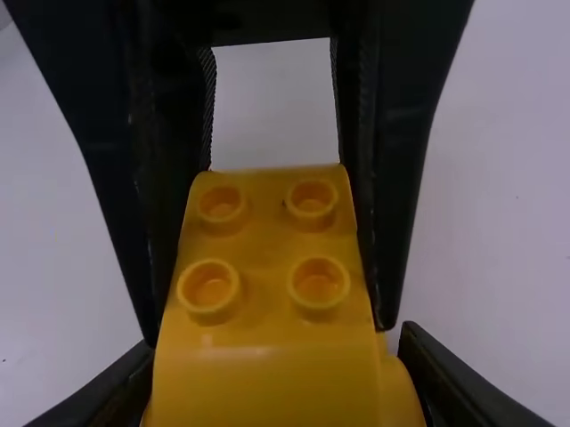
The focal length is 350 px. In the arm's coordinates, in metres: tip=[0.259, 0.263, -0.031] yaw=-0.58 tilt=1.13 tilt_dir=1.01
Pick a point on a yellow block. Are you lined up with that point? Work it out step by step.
Yellow block: at (268, 342)
Going straight down, the gripper lands at: (288, 345)
Gap right in the picture: about -0.001 m
Gap up in the picture: about -0.014 m
Picture right, in the arm's axes = (cos(yaw), sin(yaw)) = (cos(-0.58), sin(-0.58)) = (0.836, -0.548)
Picture up, in the arm's axes = (-sin(yaw), cos(yaw)) = (0.548, 0.836)
Move = gap right * picture right + gap up * picture up = -0.001 * (0.836, -0.548) + (-0.014) * (0.548, 0.836) = (-0.009, -0.011) m
Goal = tip + move = (0.259, 0.263) + (-0.009, -0.011) = (0.250, 0.252) m
Length of the move = sqrt((-0.009)^2 + (-0.011)^2) = 0.014 m
Lined up (within 0.02 m)? 0.014 < 0.02, so yes
